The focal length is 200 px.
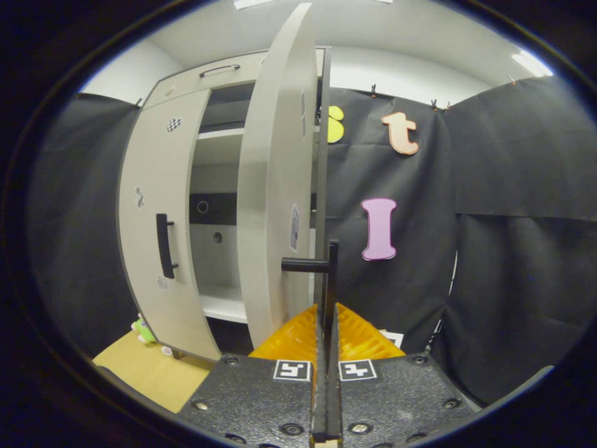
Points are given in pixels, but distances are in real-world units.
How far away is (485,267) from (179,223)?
111.6cm

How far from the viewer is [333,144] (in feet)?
2.734

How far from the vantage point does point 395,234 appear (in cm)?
83.4

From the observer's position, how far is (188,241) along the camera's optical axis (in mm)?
356

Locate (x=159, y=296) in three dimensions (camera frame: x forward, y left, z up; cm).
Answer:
(36.9, 34.7, -19.3)

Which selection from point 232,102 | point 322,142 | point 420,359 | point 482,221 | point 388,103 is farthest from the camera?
point 388,103

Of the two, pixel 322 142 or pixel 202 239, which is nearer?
pixel 322 142

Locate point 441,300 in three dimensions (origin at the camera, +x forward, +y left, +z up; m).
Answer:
(0.843, -0.801, -0.502)

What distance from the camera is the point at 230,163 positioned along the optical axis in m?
0.628

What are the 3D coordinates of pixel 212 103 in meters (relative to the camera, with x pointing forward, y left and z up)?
(0.410, 0.246, 0.366)

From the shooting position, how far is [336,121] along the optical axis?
81.8 centimetres

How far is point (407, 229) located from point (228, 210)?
777 mm

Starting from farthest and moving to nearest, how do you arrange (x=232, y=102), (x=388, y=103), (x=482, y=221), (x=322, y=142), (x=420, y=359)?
(x=388, y=103) > (x=482, y=221) > (x=232, y=102) > (x=322, y=142) > (x=420, y=359)

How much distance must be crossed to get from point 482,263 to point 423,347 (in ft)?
2.624

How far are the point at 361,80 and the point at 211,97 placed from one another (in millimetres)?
929

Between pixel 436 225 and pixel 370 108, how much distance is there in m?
0.768

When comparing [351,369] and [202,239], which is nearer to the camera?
[351,369]

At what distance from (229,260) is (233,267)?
0.111ft

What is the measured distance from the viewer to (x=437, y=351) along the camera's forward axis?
2.656ft

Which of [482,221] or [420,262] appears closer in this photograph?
[482,221]

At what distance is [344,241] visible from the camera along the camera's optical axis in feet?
2.797

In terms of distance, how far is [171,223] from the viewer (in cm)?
33.0

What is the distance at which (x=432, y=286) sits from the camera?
843 millimetres
